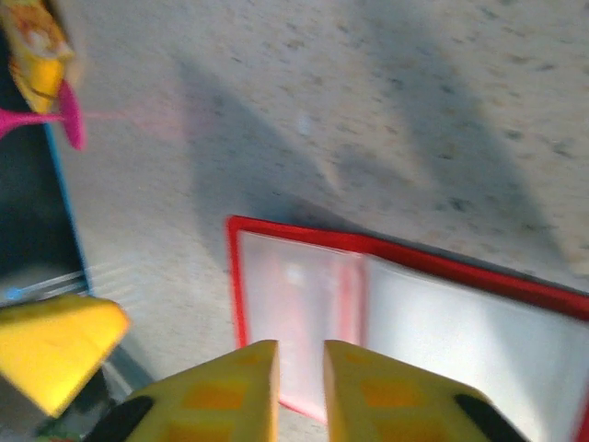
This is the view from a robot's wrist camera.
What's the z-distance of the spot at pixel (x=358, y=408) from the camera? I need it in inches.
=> 2.4
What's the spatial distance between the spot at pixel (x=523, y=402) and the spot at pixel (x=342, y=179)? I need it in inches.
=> 3.9
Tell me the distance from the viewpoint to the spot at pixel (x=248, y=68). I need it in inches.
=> 6.8
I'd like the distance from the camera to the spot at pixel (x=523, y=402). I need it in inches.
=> 4.5
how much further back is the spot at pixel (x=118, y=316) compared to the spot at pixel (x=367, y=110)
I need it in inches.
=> 1.8
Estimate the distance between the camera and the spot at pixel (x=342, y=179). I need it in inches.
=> 5.8
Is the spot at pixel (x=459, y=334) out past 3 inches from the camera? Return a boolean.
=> True
